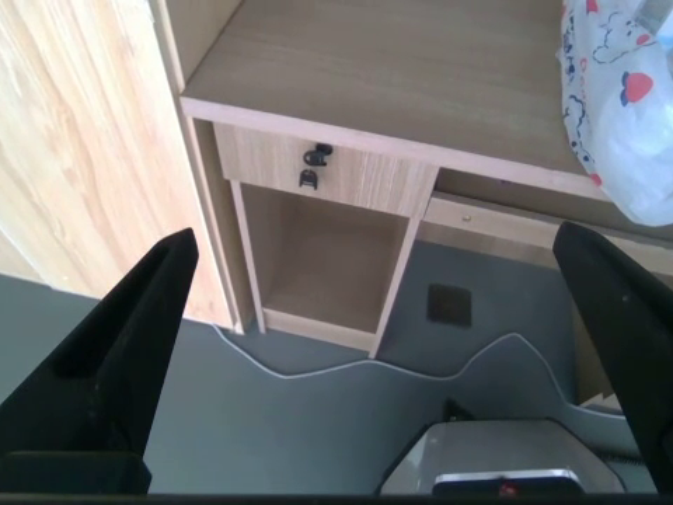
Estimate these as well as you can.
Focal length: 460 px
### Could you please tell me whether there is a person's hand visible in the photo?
No, there is no person's hand visible in the photo.

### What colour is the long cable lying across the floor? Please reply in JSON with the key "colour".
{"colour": "white"}

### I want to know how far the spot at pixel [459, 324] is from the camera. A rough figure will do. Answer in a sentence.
The camera is 115 centimetres from the spot at pixel [459, 324].

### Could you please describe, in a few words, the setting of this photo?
Indoors, at a wooden desk

